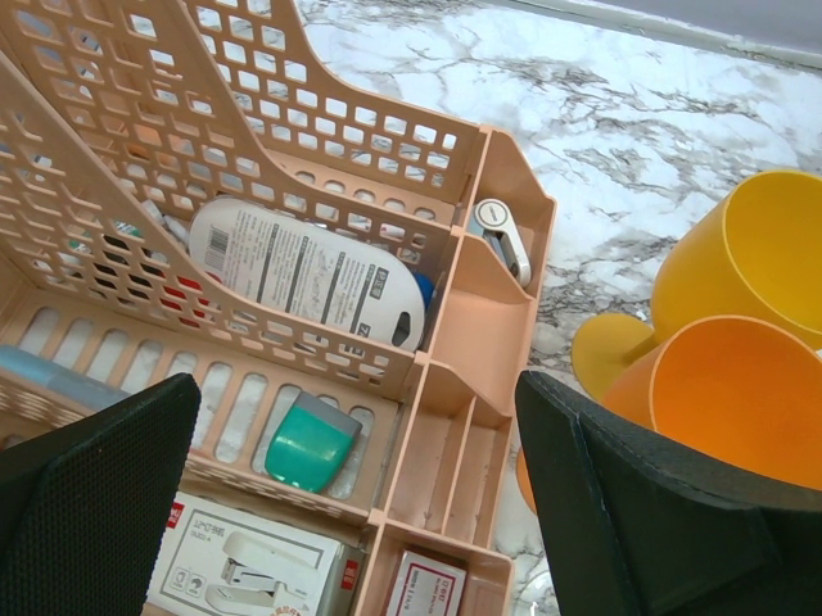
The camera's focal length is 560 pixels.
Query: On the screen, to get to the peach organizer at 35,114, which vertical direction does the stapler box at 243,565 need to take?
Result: Up
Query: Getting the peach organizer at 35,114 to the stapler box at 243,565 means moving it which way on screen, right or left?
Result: Right
